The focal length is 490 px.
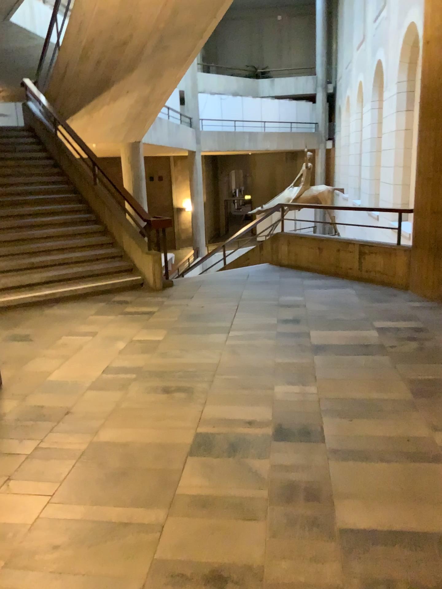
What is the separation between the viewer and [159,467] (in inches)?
103

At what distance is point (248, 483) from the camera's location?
8.03 feet

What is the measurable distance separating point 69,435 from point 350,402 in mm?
1773

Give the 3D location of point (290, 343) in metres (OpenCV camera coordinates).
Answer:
(0.61, 0.48, 4.31)

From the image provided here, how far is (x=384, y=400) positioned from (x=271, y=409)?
2.45 feet

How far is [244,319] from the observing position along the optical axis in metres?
4.99

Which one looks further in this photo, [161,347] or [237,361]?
[161,347]

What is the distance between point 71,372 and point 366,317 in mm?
2842

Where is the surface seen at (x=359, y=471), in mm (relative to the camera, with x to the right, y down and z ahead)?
(705, 931, 2494)

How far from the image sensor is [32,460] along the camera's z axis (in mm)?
2713

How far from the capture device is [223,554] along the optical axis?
1999mm

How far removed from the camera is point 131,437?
9.55ft

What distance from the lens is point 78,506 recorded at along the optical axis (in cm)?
233

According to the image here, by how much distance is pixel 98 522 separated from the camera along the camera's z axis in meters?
2.22

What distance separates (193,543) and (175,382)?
1631 mm

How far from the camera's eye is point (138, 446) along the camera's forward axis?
9.23 ft

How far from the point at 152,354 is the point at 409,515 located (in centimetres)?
250

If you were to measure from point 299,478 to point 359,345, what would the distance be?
1.94 metres

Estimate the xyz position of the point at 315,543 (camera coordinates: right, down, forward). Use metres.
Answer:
(0.39, 1.06, 2.04)
